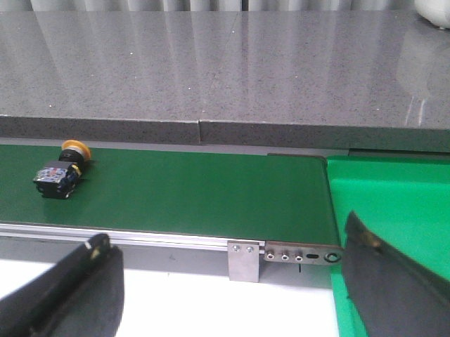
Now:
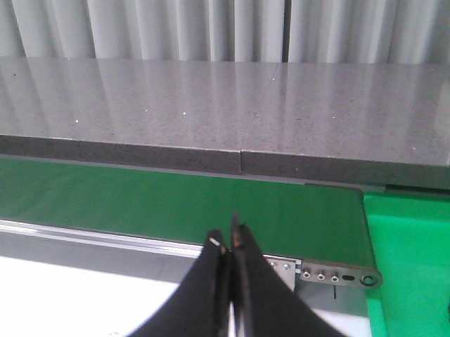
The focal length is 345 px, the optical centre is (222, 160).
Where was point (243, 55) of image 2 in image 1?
[200, 3]
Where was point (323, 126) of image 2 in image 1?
[286, 87]
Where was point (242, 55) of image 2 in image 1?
[199, 3]
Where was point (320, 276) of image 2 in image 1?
[284, 256]
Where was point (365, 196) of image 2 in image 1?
[329, 161]
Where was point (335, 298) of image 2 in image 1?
[300, 272]
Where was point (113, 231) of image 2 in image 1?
[60, 224]
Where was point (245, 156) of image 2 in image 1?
[204, 126]
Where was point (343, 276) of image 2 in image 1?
[307, 255]
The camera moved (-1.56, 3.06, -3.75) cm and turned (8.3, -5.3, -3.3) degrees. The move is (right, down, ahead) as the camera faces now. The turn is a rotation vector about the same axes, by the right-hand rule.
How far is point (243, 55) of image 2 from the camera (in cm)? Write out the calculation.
In image 1: (200, 3)
Lens distortion: small
Corrected for the turn = (200, 3) rotated by (-8.3, 5.3, 3.3) degrees = (240, 60)
Shift in y = 60 - 55 = 5 px, too small to triangulate
Depth by eye ~ 113.3 cm
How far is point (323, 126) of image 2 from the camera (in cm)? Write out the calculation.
In image 1: (286, 87)
Lens distortion: small
Corrected for the turn = (286, 87) rotated by (-8.3, 5.3, 3.3) degrees = (321, 142)
Shift in y = 142 - 126 = 16 px
Pixels from centre = 142 - 160 = -18 px
Depth = (focal length * move down - pixels from centre * move ahead) / shift = (345 * 3.06 - (-18) * (-3.75)) / 16 = (1055.7 - 67.5) / 16 = 988.2 / 16 = 61.8 cm
